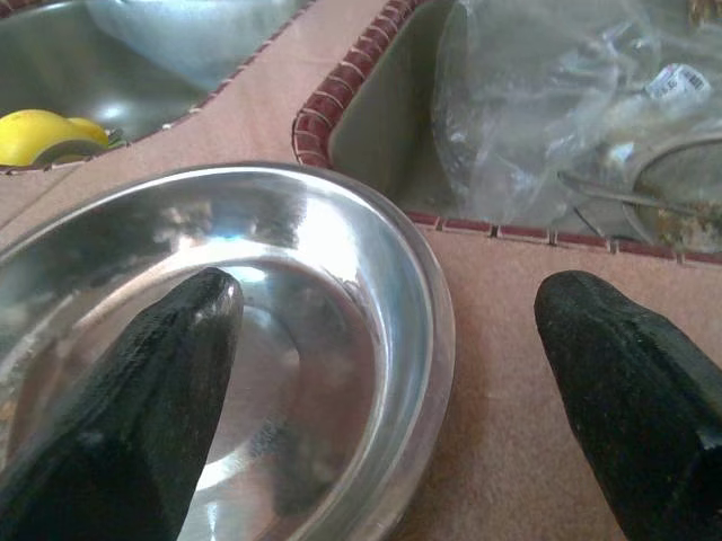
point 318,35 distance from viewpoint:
0.32 meters.
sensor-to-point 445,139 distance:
0.39 meters.
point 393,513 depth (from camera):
0.09 meters.
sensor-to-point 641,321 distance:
0.07 meters.
